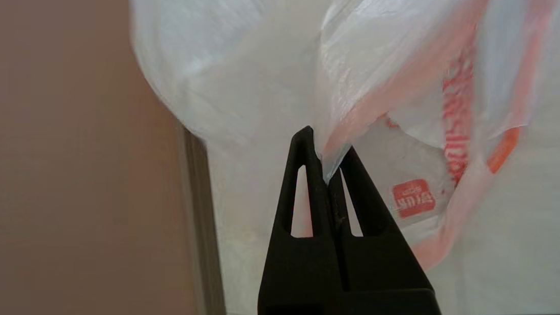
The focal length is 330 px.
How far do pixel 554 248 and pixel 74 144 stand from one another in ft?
1.501

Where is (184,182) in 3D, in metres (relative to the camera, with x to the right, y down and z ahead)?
(-0.126, 0.033, 0.445)

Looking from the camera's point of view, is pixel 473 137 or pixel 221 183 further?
pixel 221 183

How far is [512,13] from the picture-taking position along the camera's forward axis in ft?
0.873

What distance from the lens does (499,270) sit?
11.84 inches

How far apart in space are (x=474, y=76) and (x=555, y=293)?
0.668 feet

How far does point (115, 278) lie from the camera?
0.364 m

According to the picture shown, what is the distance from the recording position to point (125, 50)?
1.259 feet

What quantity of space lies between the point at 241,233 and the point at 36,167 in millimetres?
240

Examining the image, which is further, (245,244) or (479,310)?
(245,244)

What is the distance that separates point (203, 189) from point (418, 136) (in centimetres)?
28.9

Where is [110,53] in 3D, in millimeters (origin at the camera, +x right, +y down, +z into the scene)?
(-187, -115, 369)

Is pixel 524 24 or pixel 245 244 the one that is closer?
pixel 524 24

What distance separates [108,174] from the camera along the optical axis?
0.363 meters

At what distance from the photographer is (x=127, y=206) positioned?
38.0 cm

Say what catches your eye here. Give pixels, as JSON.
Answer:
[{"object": "new bag", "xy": [250, 66]}]

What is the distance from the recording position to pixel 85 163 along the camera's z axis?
13.48 inches

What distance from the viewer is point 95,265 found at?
347 mm
